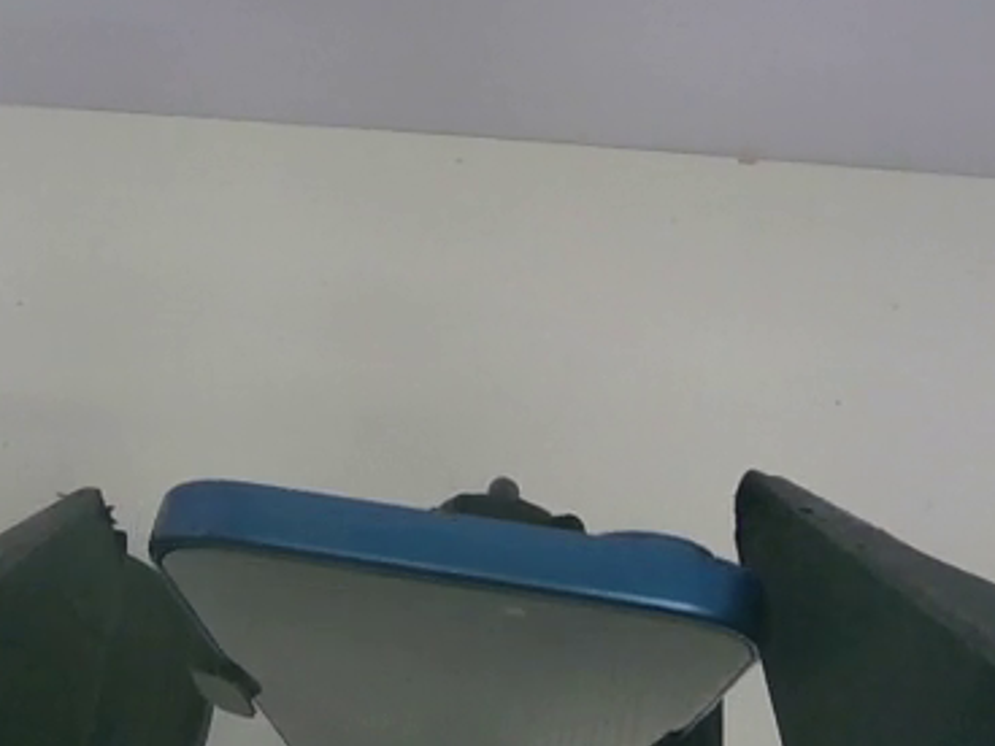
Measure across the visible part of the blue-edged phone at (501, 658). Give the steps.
Actual size ≈ 6.8 cm
Edge pixels: (199, 620), (724, 686)
Size in the image = √((724 - 199)² + (686 - 620)²) = 529 px
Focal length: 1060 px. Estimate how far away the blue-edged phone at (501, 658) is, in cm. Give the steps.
Distance from the camera = focal length · actual size / size in the image = 1060 · 6.8 / 529 = 13.6 cm
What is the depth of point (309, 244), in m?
0.47
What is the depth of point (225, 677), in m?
0.16
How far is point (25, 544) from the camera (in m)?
0.12
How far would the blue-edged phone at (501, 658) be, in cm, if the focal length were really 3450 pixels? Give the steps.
Distance from the camera = focal length · actual size / size in the image = 3450 · 6.8 / 529 = 44.3 cm
